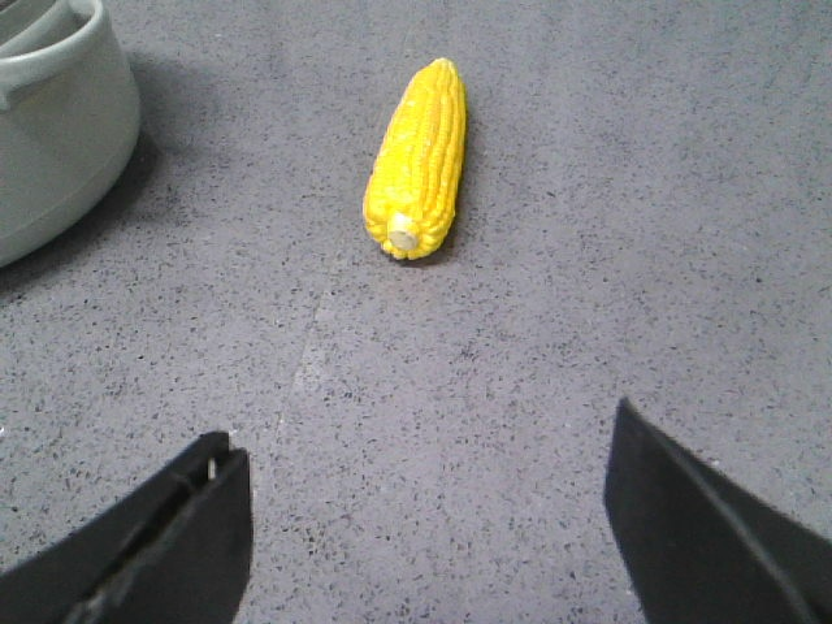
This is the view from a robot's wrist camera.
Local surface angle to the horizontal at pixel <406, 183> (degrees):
8 degrees
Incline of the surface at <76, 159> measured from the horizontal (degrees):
89 degrees
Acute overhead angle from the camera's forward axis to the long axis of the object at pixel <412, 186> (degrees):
10 degrees
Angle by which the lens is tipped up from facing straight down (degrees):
38 degrees
